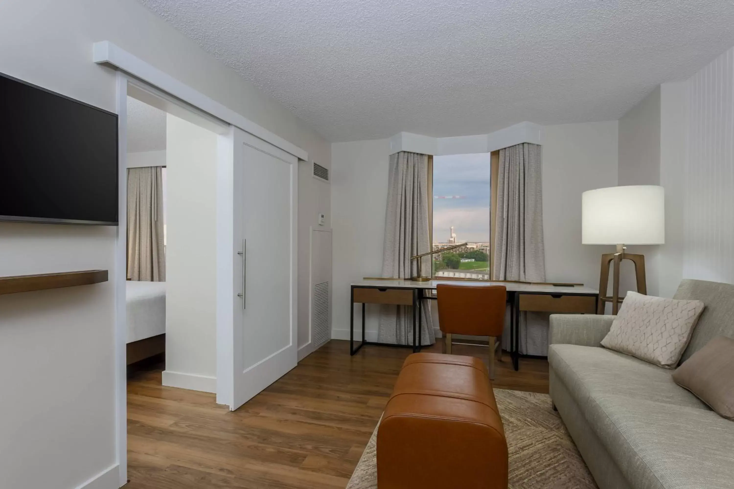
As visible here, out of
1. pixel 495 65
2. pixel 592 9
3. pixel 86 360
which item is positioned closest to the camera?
pixel 86 360

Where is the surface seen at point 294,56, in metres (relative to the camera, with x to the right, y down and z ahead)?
(-0.48, -1.25, 2.45)

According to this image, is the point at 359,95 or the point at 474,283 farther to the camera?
the point at 474,283

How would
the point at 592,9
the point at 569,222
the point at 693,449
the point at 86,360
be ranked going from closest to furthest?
1. the point at 693,449
2. the point at 86,360
3. the point at 592,9
4. the point at 569,222

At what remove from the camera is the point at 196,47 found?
7.45 ft

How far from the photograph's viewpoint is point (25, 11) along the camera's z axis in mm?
1375

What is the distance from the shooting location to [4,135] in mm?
1260

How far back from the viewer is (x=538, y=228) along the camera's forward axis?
3.88 m

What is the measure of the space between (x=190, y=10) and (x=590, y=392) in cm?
272

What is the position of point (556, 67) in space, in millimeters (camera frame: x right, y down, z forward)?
(1341, -1253, 2600)

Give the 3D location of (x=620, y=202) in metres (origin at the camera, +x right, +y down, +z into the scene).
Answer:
(1.76, -0.29, 2.56)

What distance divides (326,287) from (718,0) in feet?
12.5

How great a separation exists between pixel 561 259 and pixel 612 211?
1.40 metres

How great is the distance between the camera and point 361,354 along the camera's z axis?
3848 millimetres

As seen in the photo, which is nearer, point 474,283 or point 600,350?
point 600,350

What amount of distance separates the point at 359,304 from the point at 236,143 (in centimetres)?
250

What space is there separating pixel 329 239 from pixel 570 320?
2.77 m

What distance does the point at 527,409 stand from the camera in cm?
250

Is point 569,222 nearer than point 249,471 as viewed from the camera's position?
No

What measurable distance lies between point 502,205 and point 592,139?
109 cm

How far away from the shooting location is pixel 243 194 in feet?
8.74

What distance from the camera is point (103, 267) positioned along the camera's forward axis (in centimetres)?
168

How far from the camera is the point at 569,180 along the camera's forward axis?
3875 mm
